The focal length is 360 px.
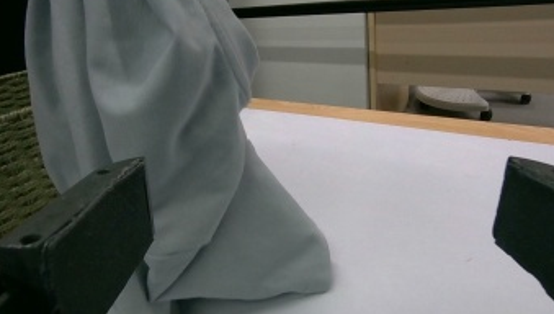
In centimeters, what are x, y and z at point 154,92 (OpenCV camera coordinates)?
(-5.6, -3.0, 16.3)

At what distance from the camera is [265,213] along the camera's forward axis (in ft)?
0.773

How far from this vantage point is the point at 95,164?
19.0 centimetres

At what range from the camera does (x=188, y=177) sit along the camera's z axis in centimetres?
18.8

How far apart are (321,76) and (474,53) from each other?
2.159 feet

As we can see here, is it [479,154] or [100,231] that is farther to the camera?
[479,154]

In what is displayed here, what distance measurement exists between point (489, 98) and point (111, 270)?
2206 millimetres

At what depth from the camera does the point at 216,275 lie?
236 millimetres

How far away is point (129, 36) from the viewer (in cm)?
16.9

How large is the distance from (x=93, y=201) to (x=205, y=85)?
0.357 ft

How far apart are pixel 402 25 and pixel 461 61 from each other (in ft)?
0.894

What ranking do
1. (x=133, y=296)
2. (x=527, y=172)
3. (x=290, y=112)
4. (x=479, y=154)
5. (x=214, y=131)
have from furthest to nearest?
(x=290, y=112), (x=479, y=154), (x=133, y=296), (x=214, y=131), (x=527, y=172)

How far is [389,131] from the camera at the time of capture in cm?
47.1

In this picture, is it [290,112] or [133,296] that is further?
[290,112]

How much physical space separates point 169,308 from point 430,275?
0.186 m

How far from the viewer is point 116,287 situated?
77 mm

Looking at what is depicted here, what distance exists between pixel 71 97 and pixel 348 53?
150.3cm

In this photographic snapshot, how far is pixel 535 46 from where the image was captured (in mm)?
1174

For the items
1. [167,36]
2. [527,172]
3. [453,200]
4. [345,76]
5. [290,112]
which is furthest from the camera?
[345,76]

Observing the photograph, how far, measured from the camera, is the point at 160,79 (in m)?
0.161

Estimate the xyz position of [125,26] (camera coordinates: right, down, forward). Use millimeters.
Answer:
(-72, -62, 168)

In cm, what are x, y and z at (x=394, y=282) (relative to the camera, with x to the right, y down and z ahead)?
(8.6, 9.1, 25.8)

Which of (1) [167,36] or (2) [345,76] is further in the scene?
(2) [345,76]
